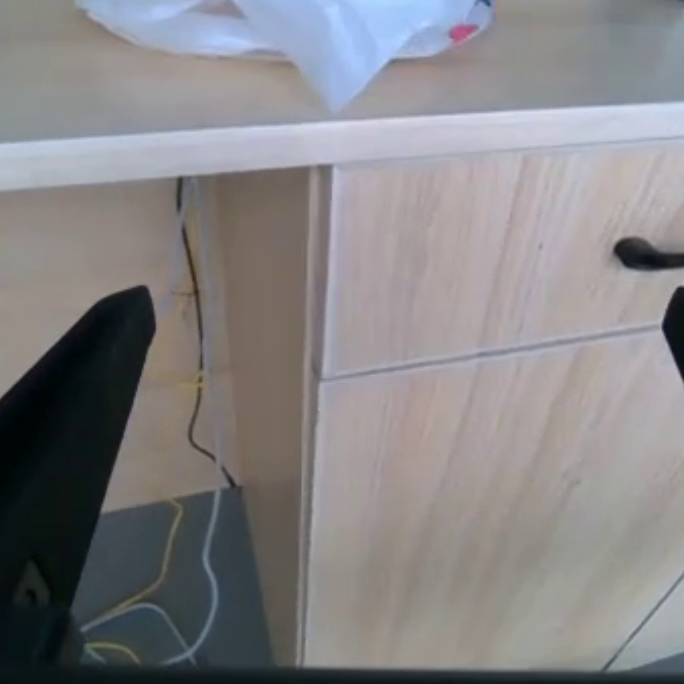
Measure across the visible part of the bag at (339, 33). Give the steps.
Real span ≈ 16.4 cm
Edge pixels: (116, 33), (476, 33)
Span in pixels = 476 - 116 = 360 px
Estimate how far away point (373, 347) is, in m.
0.35
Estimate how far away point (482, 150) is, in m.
0.28
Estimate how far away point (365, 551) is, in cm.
50.8
